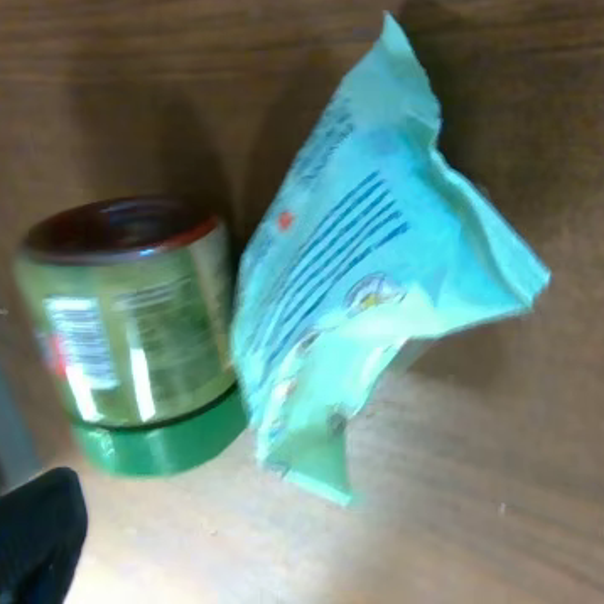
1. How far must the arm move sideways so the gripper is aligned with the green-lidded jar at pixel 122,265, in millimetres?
Looks like 64mm to the left.
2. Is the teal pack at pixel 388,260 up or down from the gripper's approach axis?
The gripper should go up.
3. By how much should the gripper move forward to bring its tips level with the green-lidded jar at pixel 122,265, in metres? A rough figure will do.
The green-lidded jar at pixel 122,265: 0.07m.
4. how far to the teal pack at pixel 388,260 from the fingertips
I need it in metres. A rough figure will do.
approx 0.05m
